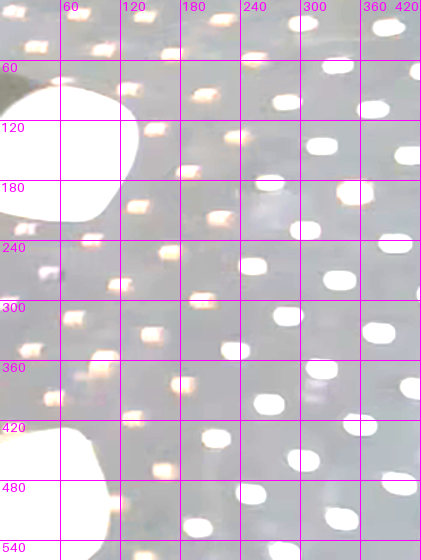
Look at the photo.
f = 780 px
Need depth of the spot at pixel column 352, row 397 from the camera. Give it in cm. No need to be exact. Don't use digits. Twenty-two centimetres.
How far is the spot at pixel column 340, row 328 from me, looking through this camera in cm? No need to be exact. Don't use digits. Twenty-three centimetres.
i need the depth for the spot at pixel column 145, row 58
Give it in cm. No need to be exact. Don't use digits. Twenty-six centimetres.
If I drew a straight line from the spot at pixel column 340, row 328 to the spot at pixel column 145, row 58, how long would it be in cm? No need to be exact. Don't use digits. Eleven centimetres.
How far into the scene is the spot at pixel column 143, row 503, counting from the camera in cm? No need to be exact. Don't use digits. Twenty-three centimetres.
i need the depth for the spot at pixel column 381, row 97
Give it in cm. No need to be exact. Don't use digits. Twenty-four centimetres.
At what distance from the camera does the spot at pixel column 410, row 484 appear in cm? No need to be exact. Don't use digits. Twenty-one centimetres.
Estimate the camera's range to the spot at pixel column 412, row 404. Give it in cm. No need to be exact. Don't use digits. Twenty-two centimetres.
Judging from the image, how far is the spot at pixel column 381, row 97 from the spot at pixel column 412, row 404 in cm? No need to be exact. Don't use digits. Nine centimetres.
